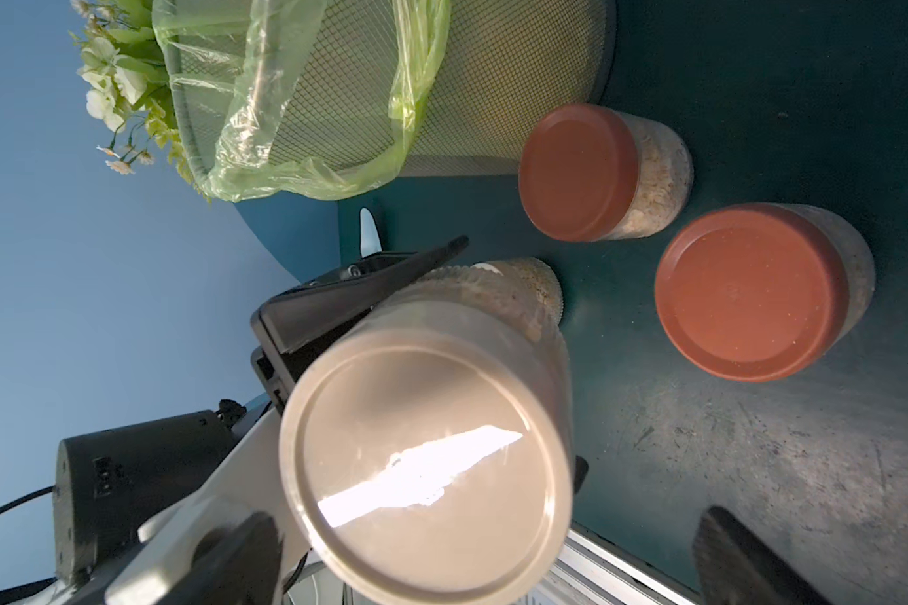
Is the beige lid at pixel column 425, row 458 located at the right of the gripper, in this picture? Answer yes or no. No
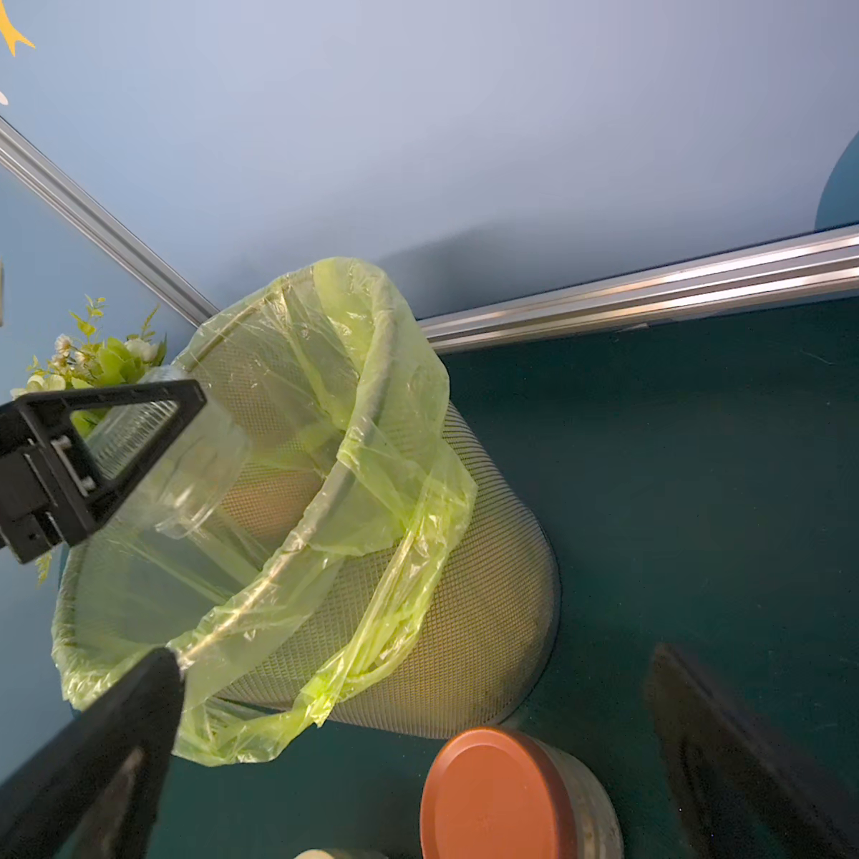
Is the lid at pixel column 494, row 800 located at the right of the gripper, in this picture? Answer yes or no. Yes
